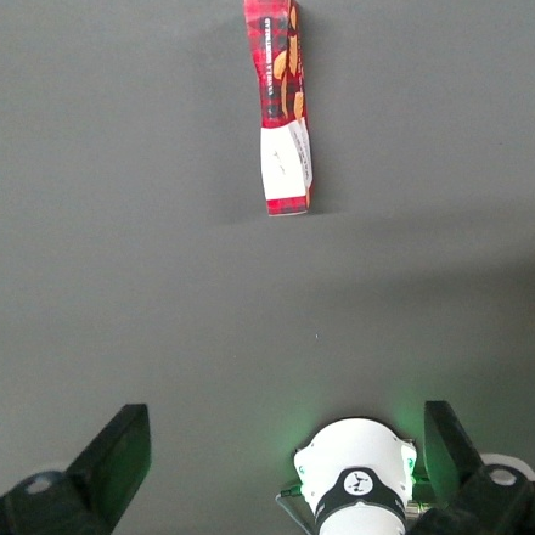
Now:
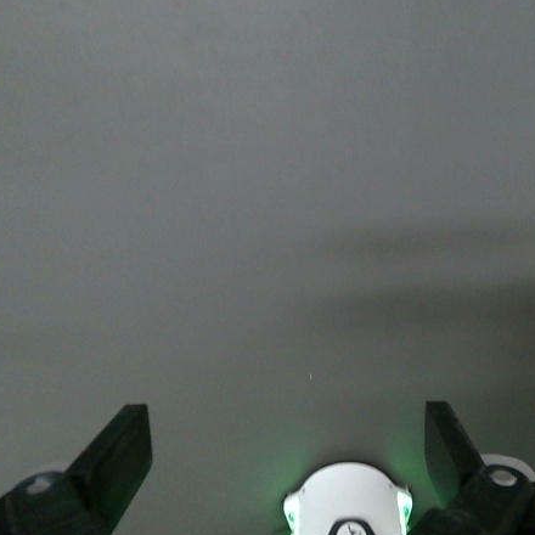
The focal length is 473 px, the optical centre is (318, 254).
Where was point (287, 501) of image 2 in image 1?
[297, 456]
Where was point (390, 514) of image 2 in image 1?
[395, 465]
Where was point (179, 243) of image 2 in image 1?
[186, 211]
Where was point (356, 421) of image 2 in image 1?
[362, 378]
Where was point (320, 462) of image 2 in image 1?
[328, 418]
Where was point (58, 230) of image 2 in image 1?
[70, 201]
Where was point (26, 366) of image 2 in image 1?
[45, 333]
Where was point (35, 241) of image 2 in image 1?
[49, 212]
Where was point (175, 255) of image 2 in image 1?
[183, 223]
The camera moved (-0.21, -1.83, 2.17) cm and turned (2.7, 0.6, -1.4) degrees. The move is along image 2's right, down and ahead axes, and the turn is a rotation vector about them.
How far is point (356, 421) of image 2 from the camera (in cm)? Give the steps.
Match in image 1: (362, 378)
Lens distortion: small
Without the rotation = (362, 378) rotated by (-2.7, -0.6, 1.4) degrees = (354, 403)
Parallax in y = 403 − 421 = -18 px
Pixels from centre = 403 − 254 = 149 px
Depth = (focal length × move down − pixels from centre × move ahead) / parallax = (473 × (-1.83) − 149 × 2.17) / (-18) = (-865.59 − 323.33) / (-18) = -1188.92 / (-18) = 66.1 cm
